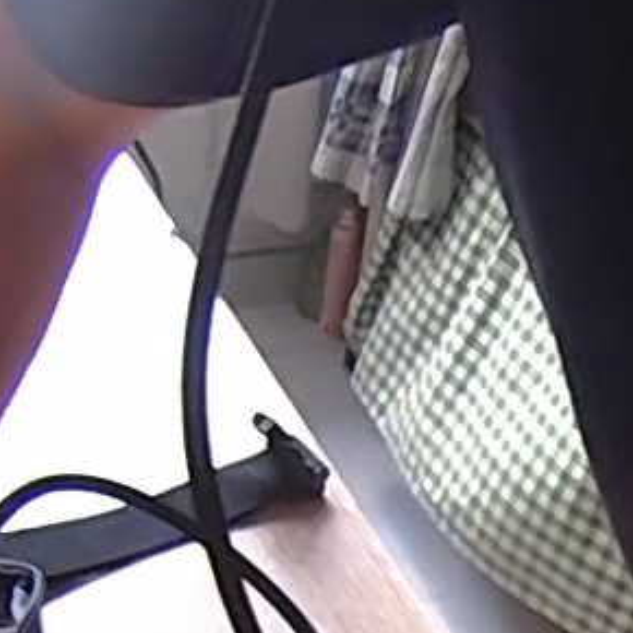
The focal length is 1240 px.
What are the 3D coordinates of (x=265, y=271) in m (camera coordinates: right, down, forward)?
(-0.089, -0.076, 2.124)

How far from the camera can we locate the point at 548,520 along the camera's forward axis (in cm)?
138.3

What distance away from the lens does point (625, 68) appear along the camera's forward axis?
25.2 cm

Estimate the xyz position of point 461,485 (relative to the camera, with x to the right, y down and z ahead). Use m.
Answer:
(0.172, 0.202, 1.491)

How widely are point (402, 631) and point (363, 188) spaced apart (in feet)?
3.878

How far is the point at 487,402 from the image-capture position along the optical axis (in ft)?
4.882

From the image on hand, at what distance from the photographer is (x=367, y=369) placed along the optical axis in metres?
1.690

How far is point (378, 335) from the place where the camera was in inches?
67.14

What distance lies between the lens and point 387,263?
1.754m

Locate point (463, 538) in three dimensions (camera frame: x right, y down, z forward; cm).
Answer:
(17.2, 26.1, 146.8)

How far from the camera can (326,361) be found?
2.104 metres

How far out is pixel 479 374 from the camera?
1.507 metres

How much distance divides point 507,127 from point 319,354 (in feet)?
6.006

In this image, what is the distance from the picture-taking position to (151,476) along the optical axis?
2.648 ft

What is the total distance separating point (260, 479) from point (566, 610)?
0.899 m

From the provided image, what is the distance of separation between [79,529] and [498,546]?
3.076ft

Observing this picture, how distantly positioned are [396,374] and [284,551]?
1084 mm

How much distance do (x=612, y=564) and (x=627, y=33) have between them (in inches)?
46.36
